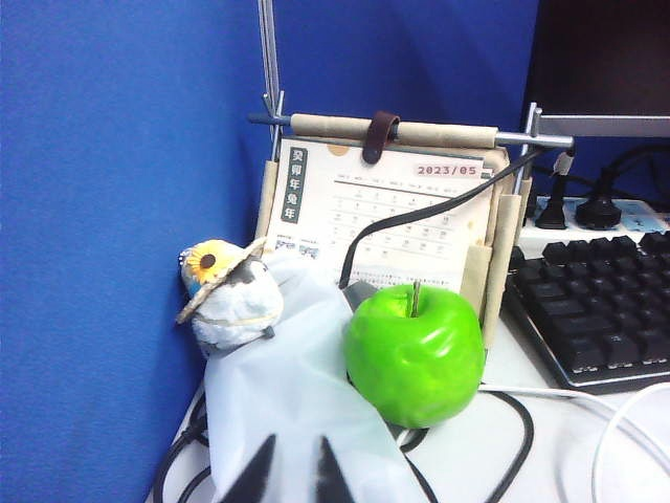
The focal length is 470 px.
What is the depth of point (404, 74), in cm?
50.5
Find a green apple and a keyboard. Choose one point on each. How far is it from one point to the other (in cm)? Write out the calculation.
Green apple: pixel (417, 367), depth ≈ 24.5 cm
Keyboard: pixel (589, 303), depth ≈ 34.0 cm
Offset in the image plane ≈ 13.9 cm
Depth offset = 34.0 - 24.5 = 9.5 cm
Distance = √(offset in the image plane² + depth offset²) = √(13.9² + 9.5²) = 16.8 cm
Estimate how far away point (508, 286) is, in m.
0.38
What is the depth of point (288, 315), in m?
0.31
